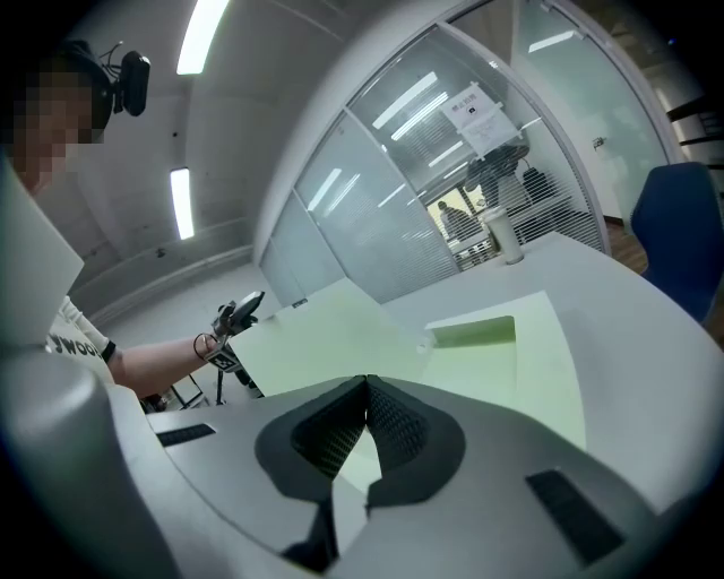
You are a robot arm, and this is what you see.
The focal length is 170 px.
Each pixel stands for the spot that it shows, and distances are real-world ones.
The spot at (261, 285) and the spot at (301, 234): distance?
About 1.92 m.
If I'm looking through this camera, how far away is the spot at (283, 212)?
I'd estimate 2.07 m.
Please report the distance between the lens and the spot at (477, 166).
Around 0.83 m.
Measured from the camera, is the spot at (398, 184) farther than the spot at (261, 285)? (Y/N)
N
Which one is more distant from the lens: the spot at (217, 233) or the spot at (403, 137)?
That would be the spot at (217, 233).
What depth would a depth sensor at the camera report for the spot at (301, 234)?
Roughly 2.05 m.
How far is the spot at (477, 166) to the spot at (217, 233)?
Roughly 4.11 m.
